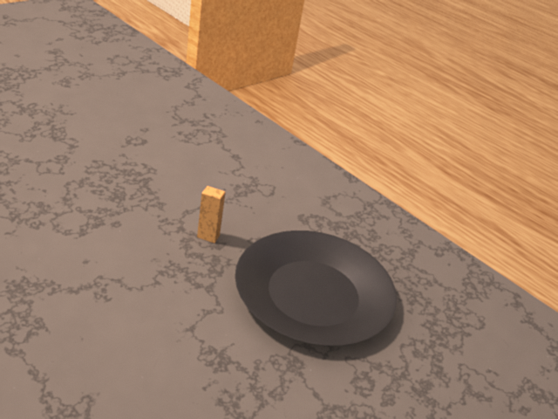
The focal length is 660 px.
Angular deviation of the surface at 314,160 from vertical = 90°
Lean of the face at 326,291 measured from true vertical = 90°
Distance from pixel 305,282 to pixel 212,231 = 122 mm
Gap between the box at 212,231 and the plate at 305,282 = 43 mm
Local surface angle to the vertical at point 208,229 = 0°
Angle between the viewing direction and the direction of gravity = 54°
